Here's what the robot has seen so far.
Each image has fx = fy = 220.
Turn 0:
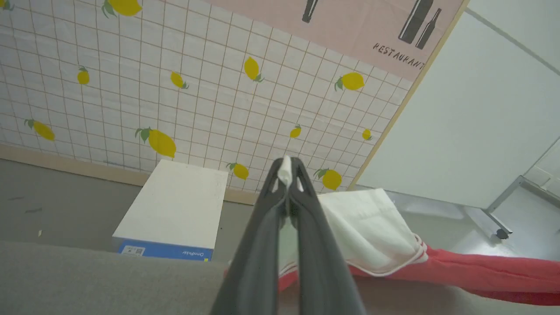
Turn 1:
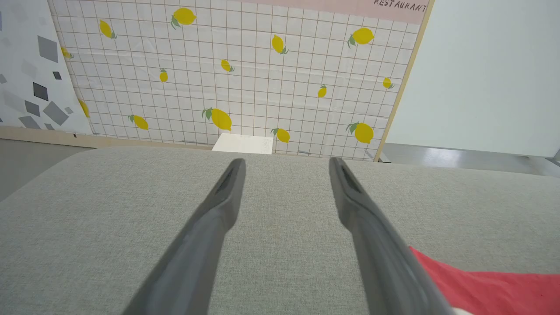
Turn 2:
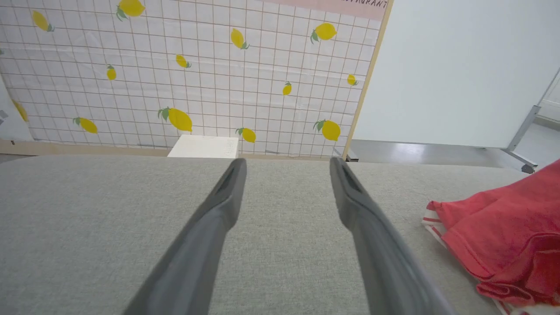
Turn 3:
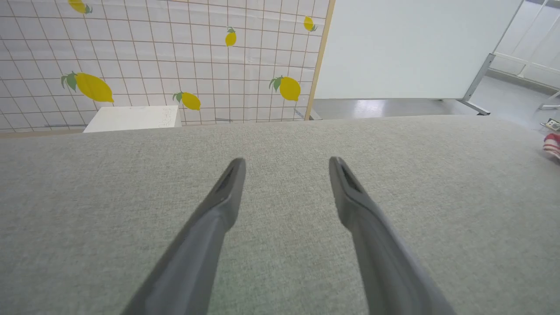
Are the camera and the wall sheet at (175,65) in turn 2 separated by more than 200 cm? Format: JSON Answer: {"result": false}
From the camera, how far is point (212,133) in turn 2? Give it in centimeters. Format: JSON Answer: {"result_cm": 85.2}
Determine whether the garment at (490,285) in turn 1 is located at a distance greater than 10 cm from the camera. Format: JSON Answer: {"result": true}
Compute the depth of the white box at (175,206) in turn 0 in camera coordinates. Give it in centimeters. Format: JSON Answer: {"result_cm": 57.4}
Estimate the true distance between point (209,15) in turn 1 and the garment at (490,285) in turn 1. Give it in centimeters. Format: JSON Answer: {"result_cm": 87.0}
